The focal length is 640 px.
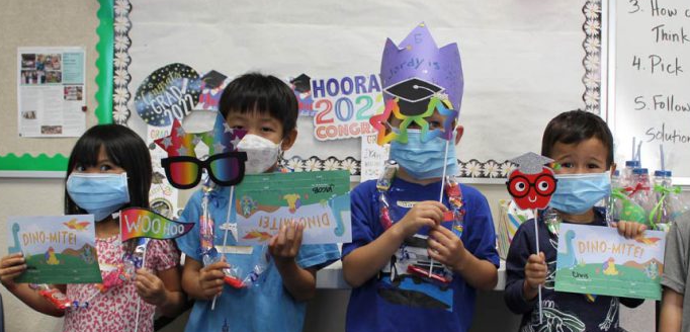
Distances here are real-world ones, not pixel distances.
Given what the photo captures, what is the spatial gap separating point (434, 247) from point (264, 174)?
489 millimetres

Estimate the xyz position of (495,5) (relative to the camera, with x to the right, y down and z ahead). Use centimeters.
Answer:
(63, -67, 262)

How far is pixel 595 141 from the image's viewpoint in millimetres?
1821

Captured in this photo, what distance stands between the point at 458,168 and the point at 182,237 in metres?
1.19

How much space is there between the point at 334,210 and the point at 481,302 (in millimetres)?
1125

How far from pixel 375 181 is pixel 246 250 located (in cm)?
42

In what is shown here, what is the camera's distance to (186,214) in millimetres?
1961

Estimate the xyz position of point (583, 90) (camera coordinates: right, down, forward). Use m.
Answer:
(1.00, -0.32, 2.61)

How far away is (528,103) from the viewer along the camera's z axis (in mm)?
2611

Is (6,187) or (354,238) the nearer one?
(354,238)

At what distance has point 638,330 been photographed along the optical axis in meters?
2.61

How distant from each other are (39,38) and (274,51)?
98 centimetres

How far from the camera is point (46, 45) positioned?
2734mm

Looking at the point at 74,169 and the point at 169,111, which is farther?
the point at 169,111

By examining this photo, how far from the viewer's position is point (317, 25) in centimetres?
265

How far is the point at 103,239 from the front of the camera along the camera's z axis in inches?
76.2

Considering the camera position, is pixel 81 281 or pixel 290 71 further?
pixel 290 71

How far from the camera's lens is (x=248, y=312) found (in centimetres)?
184

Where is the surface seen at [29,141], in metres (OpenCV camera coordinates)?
(-1.29, -0.10, 2.73)

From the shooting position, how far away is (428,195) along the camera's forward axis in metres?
1.82

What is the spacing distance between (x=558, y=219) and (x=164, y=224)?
1.12 meters
